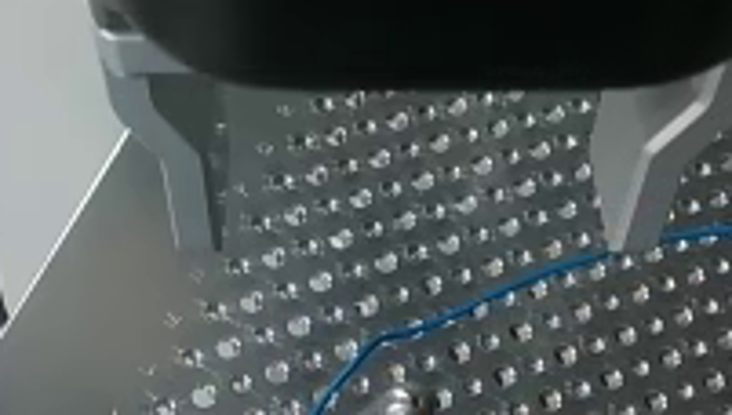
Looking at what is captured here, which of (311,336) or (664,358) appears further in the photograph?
(664,358)

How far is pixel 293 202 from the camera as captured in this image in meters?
0.434

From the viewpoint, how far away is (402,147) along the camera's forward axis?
1.498ft

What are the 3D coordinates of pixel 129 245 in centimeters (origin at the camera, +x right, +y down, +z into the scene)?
(-8.8, 1.4, 41.0)

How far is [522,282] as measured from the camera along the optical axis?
43.6 centimetres

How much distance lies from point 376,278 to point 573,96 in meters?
0.129

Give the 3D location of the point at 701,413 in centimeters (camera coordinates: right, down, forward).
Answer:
(13.3, 8.2, 44.7)

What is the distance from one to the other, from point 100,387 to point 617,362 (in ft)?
0.662

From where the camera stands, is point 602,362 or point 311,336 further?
point 602,362

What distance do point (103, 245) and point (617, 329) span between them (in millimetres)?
206

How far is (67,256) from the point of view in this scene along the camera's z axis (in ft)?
1.321

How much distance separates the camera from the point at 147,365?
15.58 inches

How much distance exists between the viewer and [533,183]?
1.531ft

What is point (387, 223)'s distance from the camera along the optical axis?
44.1cm

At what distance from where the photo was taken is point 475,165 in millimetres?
462

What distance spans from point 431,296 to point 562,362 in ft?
0.198
